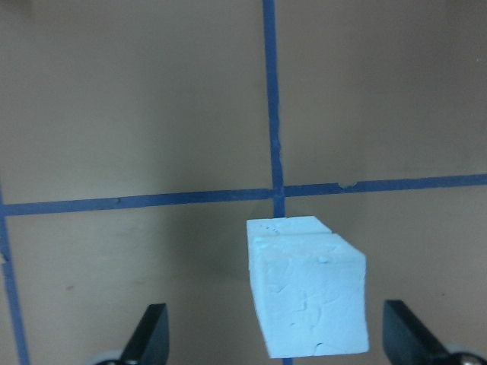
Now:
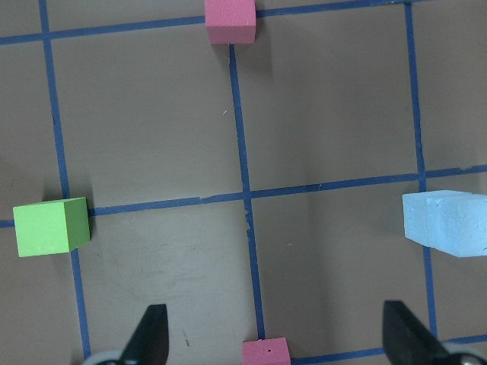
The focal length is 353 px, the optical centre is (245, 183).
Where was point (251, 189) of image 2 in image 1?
[6, 202]
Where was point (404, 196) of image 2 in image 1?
[248, 223]
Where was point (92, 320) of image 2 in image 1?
out of view
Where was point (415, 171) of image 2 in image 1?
[269, 185]
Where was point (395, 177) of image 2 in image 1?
[237, 193]
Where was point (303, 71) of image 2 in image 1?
[92, 15]
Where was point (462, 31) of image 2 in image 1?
out of view
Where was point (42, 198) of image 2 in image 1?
out of view
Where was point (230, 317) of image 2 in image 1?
out of view
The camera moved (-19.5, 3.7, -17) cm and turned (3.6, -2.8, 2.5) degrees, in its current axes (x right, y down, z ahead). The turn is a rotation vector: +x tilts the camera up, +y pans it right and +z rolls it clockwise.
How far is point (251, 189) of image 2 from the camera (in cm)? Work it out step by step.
In image 1: (6, 202)
Lens distortion: small
With the camera's turn undone = (6, 202) rotated by (-3.6, 2.8, -2.5) degrees = (30, 233)
Parallax in x = 30 - 251 = -221 px
Pixels from centre = 30 - 245 = -215 px
Depth = (focal length * move right - pixels from centre * move ahead) / parallax = (353 * (-19.5) - (-215) * (-17)) / (-221) = (-6883.5 - 3655) / (-221) = -10538.5 / (-221) = 47.7 cm
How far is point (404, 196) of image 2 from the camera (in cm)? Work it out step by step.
In image 1: (248, 223)
Lens distortion: small
With the camera's turn undone = (248, 223) rotated by (-3.6, 2.8, -2.5) degrees = (268, 245)
Parallax in x = 268 - 404 = -136 px
Pixels from centre = 268 - 245 = 23 px
Depth = (focal length * move right - pixels from centre * move ahead) / parallax = (353 * (-19.5) - 23 * (-17)) / (-136) = (-6883.5 - (-391)) / (-136) = -6492.5 / (-136) = 47.7 cm
